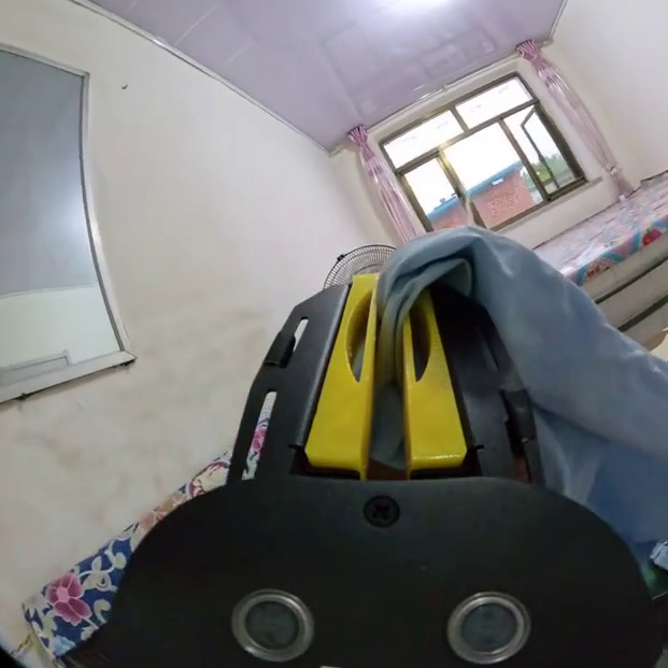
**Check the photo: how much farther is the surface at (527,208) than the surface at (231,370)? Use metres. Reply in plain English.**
The surface at (527,208) sits 1.85 m further back.

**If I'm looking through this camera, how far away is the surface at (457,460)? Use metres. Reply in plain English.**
Depth: 0.06 m.

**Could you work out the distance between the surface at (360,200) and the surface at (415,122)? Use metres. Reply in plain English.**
Just about 1.30 m.

